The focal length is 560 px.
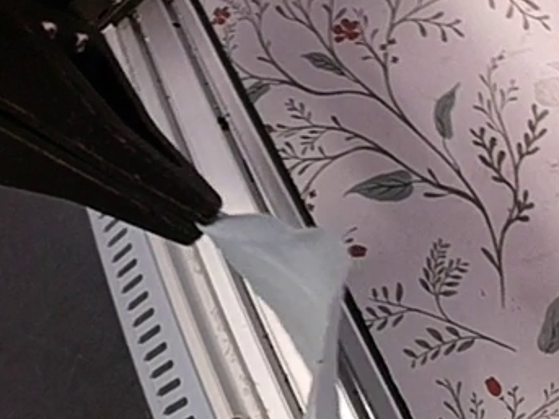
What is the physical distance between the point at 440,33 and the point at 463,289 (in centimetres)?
12.7

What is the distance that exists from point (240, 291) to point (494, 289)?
0.12 m

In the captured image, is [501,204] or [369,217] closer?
[501,204]

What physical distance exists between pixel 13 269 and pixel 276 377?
234mm

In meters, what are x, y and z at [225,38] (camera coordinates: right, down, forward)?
(-0.033, -0.106, 0.332)

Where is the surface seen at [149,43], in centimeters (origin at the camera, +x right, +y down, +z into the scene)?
(-9.0, -11.5, 36.8)

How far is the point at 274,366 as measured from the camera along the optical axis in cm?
26.1

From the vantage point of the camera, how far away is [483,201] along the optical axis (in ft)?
0.76

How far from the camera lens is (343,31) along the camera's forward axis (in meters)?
0.29

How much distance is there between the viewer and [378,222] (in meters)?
0.25

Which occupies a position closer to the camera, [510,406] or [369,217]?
[510,406]

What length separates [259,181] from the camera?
0.29 metres

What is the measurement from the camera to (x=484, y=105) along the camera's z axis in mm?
241

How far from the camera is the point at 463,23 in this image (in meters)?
0.26

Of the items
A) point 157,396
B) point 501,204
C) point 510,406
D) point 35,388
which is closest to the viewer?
point 510,406

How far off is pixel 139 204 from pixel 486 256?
15.5cm

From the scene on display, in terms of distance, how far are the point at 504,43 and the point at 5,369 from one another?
38.2 cm

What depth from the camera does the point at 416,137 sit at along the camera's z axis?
25.4 centimetres

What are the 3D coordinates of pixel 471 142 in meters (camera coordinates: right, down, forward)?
(0.087, -0.031, 0.240)

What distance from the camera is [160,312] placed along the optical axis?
0.983 ft

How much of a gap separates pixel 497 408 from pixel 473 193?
93 mm

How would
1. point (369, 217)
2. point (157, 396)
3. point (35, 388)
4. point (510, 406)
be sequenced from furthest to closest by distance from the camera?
point (35, 388), point (157, 396), point (369, 217), point (510, 406)

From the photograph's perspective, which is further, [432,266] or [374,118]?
[374,118]
